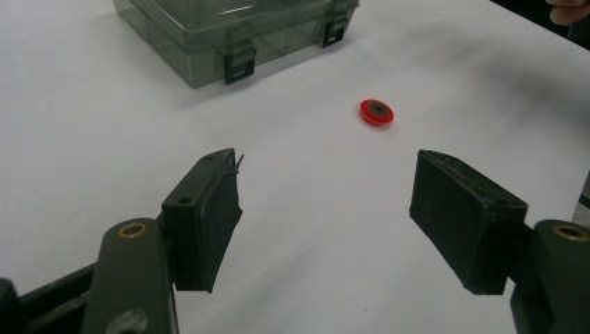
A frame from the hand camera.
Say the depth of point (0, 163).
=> 16.6 centimeters
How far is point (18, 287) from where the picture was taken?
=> 13.1 centimeters
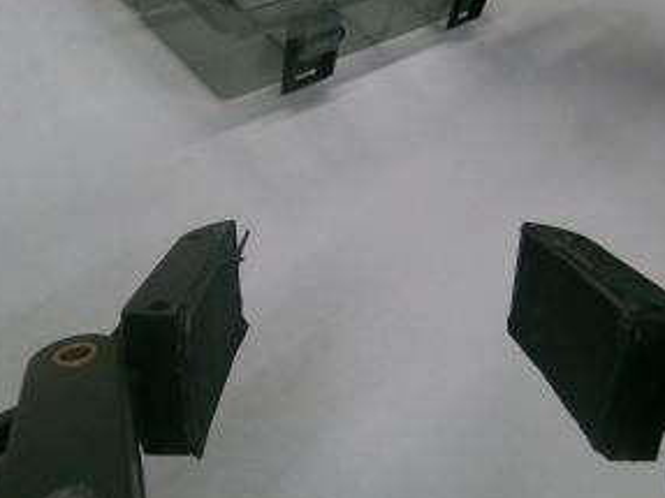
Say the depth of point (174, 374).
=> 7.1 centimeters
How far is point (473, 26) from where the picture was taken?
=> 28.9 centimeters
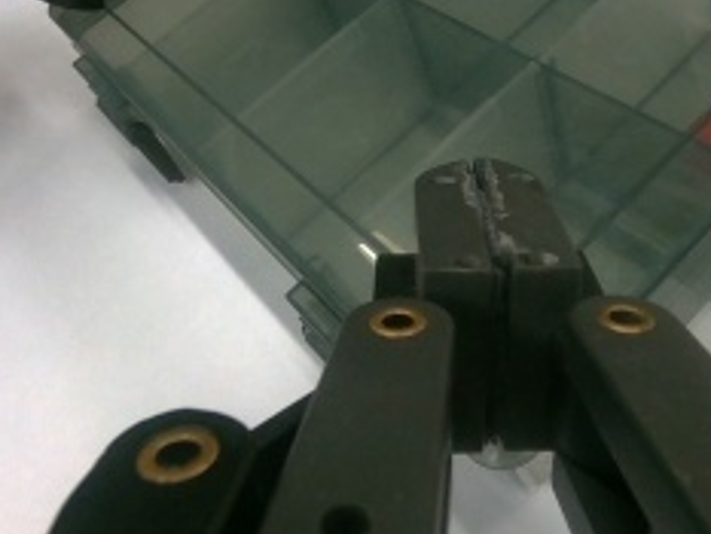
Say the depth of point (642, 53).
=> 15.6 centimeters
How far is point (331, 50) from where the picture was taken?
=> 16.0 centimeters
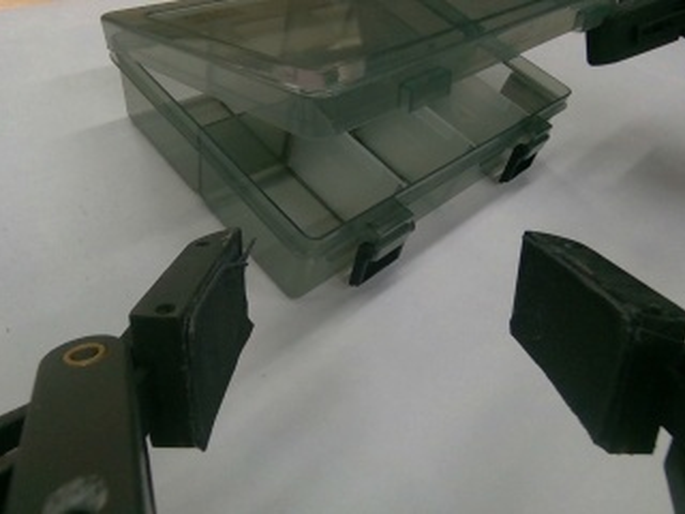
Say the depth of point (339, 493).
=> 14.5 centimeters
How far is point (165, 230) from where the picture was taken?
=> 18.9 centimeters
